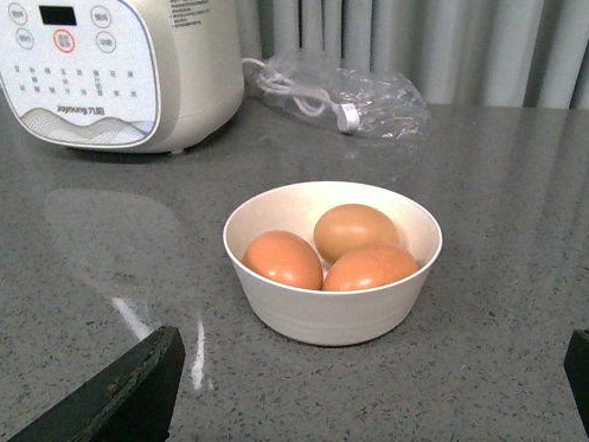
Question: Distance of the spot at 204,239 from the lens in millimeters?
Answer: 342 millimetres, roughly.

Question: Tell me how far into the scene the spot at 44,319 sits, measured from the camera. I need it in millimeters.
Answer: Estimated at 272 millimetres.

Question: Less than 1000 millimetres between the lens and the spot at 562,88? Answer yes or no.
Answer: Yes

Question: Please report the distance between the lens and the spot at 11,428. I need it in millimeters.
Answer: About 209 millimetres.

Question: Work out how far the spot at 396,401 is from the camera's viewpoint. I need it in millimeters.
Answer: Roughly 212 millimetres from the viewpoint.

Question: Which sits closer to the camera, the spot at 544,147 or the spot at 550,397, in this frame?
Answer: That's the spot at 550,397.

